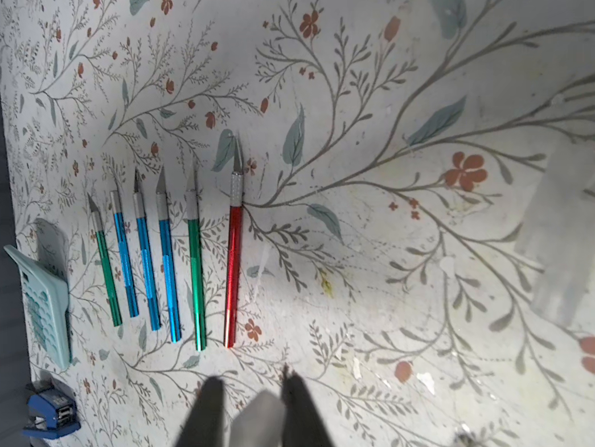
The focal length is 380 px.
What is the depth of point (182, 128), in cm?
29.5
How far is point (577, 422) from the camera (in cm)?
13.9
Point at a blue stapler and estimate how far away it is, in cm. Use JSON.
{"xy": [52, 414], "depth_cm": 48.7}
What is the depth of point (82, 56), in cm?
41.1
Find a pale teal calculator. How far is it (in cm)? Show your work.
Location: (44, 299)
Endpoints: (33, 259), (70, 366)
Size in the image = √((70 − 33)² + (366 − 259)²) = 113 px
Actual size ≈ 13.9 cm
Distance from the camera = focal length × actual size ÷ size in the image = 380 × 13.9 ÷ 113 = 46.7 cm
